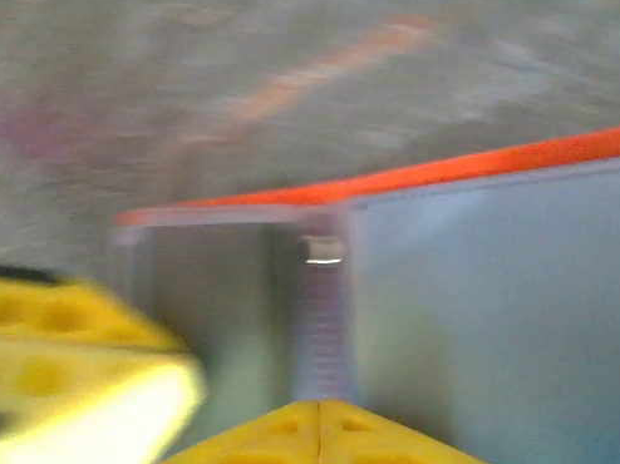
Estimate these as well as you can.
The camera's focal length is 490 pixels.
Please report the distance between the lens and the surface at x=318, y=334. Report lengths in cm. 10.8 centimeters.
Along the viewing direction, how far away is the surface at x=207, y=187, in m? 0.131 meters.
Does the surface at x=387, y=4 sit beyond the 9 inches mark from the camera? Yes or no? No.
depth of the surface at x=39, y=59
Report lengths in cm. 18.1 centimeters.
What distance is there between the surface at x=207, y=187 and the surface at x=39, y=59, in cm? 10.1 centimeters.
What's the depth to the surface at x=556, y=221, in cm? 8.0 centimeters.
